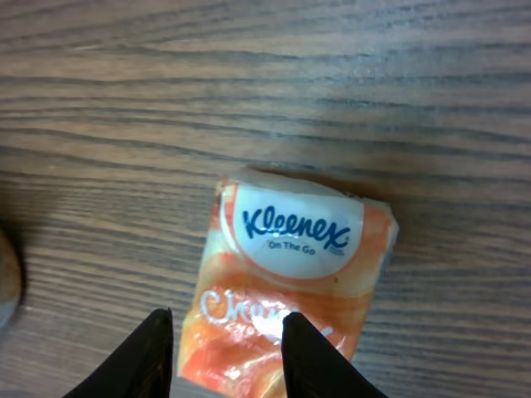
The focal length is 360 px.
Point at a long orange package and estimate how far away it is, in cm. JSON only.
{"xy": [301, 239], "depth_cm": 9.7}
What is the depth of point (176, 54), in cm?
13.0
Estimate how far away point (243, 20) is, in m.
0.12
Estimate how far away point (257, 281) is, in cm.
10.1
